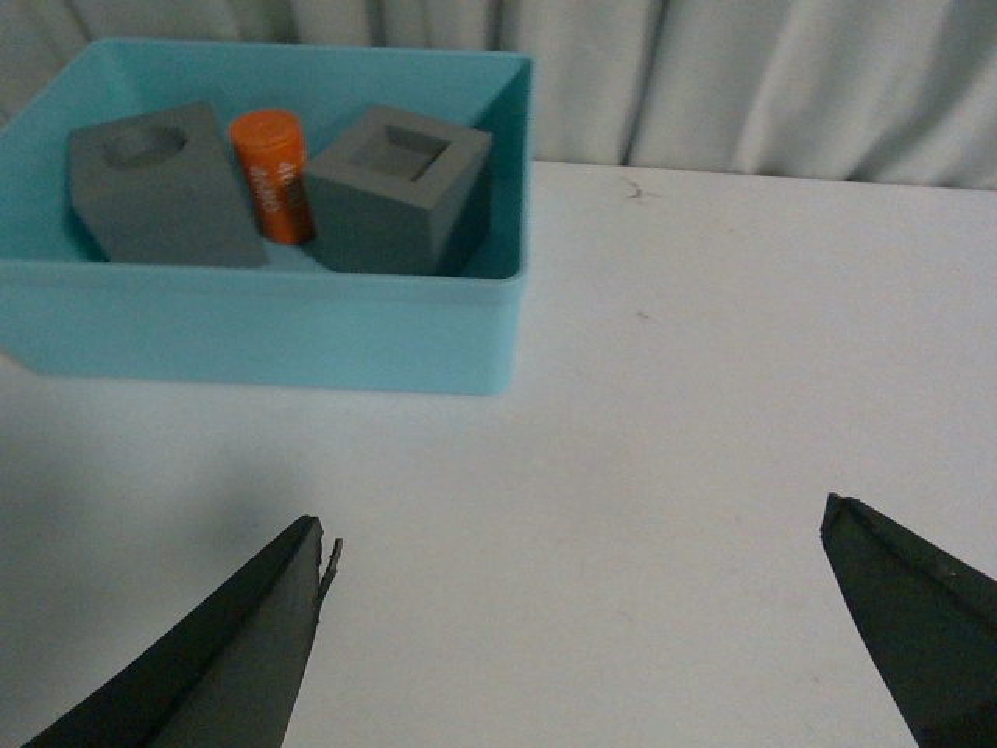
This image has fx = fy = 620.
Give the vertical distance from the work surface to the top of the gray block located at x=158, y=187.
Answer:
8.4 cm.
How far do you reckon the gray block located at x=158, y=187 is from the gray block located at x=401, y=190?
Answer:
14.5 cm.
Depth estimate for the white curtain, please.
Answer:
47.0 cm.
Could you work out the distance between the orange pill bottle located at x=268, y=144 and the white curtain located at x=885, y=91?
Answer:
45.4 cm.
